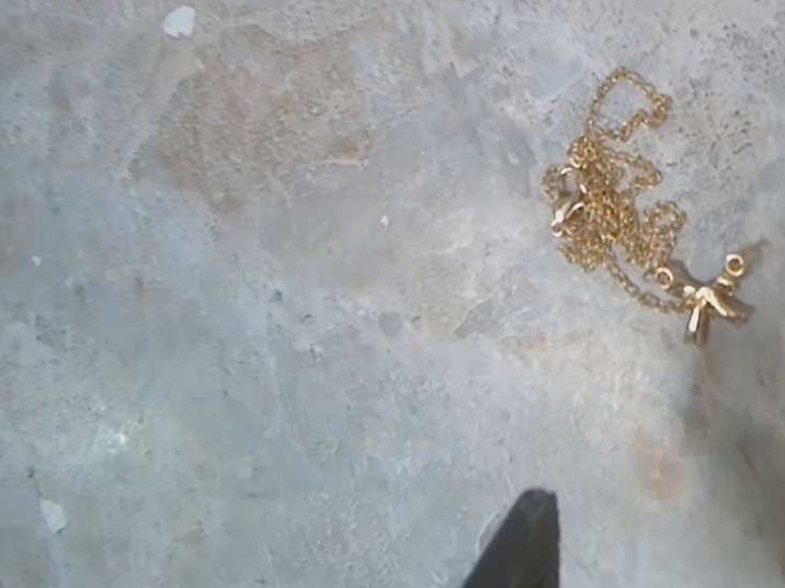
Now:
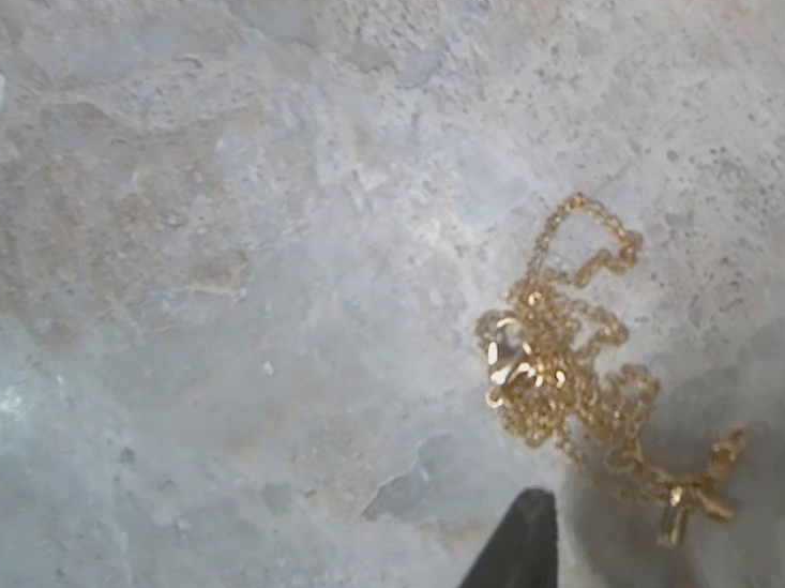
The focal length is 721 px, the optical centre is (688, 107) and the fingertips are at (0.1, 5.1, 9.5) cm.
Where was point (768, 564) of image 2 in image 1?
[775, 359]
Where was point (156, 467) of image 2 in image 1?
[299, 304]
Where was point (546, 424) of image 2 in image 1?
[597, 251]
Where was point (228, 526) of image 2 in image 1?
[352, 349]
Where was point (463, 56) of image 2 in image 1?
out of view
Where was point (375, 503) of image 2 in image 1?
[465, 324]
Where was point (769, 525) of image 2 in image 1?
[775, 325]
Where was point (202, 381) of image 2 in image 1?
[335, 234]
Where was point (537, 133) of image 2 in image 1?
[590, 23]
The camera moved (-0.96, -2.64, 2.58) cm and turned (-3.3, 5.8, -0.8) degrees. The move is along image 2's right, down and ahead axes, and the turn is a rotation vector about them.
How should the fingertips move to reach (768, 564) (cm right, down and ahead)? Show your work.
In image 1: (775, 359)
Lens distortion: small
Corrected for the turn = (775, 359) rotated by (3.3, -5.8, 0.8) degrees = (698, 312)
Disparity in y = 312 − 564 = -252 px
Pixels from centre = 312 − 107 = 205 px
Depth = (focal length × move down − pixels from centre × move ahead) / disparity = (721 × (-2.64) − 205 × 2.58) / (-252) = (-1903.44 − 528.9) / (-252) = -2432.34 / (-252) = 9.7 cm
Right of the camera ≈ 1.1 cm
Down from the camera ≈ 5.7 cm
Offset = (right, down, depth) − fingertips = (1.1, 5.7, 9.7) − (0.1, 5.1, 9.5) = (1.0, 0.6, 0.2) cm
Between the fingers? yes
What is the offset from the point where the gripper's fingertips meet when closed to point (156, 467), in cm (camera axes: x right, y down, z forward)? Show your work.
In image 1: (299, 304)
Lens distortion: small
Corrected for the turn = (299, 304) rotated by (3.3, -5.8, 0.8) degrees = (203, 265)
Disparity in y = 265 − 467 = -202 px
Pixels from centre = 265 − 107 = 158 px
Depth = (focal length × move down − pixels from centre × move ahead) / disparity = (721 × (-2.64) − 158 × 2.58) / (-202) = (-1903.44 − 407.64) / (-202) = -2311.08 / (-202) = 11.4 cm
Right of the camera ≈ -8.4 cm
Down from the camera ≈ 5.3 cm
Offset = (right, down, depth) − fingertips = (-8.4, 5.3, 11.4) − (0.1, 5.1, 9.5) = (-8.5, 0.2, 1.9) cm
Between the fingers? no
